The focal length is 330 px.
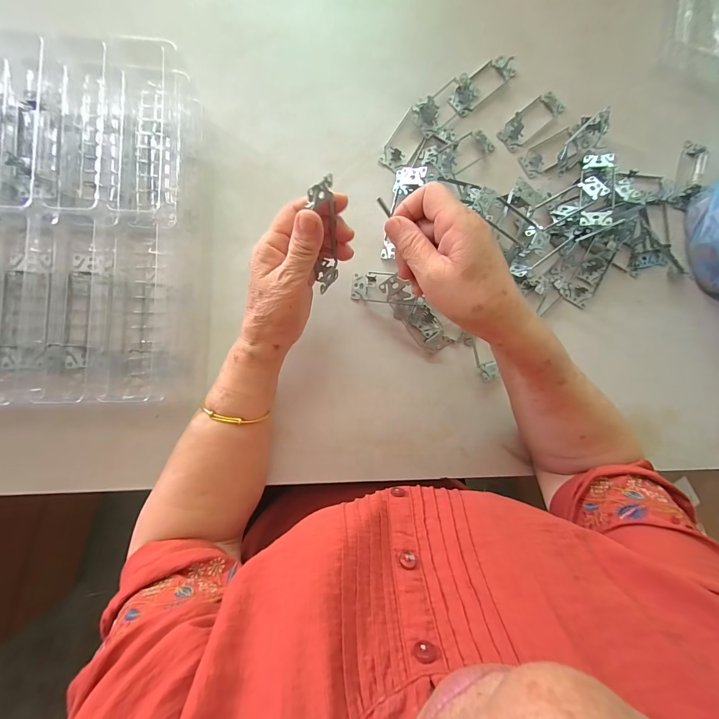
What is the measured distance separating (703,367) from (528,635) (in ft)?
1.512

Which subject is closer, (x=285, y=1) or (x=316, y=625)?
(x=316, y=625)

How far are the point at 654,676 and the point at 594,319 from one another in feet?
1.226

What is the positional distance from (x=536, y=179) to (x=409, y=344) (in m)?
0.285

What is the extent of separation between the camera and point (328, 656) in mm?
184

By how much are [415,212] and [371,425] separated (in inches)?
9.07

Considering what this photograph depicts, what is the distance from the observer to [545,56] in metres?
0.467

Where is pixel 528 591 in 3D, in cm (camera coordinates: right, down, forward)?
(10.7, 14.7, 20.7)

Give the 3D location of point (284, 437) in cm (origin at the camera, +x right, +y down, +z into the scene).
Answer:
(-8.3, 8.7, 36.7)

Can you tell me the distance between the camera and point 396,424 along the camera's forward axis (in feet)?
1.269

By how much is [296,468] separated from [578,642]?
0.272 metres

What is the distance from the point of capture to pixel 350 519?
0.261 metres

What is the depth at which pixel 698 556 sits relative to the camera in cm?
22.5

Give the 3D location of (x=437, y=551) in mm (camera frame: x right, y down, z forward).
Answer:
(59, 146, 250)

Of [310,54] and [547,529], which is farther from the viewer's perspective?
[310,54]

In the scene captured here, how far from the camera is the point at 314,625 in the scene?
0.195 meters

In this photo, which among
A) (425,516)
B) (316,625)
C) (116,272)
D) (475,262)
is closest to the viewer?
(316,625)

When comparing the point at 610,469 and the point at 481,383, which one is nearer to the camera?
the point at 610,469

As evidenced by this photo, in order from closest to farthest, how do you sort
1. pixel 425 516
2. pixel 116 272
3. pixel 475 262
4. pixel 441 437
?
pixel 475 262 → pixel 425 516 → pixel 116 272 → pixel 441 437

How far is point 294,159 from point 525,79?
13.27 inches

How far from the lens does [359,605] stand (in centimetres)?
21.3

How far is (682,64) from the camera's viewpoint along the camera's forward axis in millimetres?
466

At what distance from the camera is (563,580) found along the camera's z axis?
0.211 meters
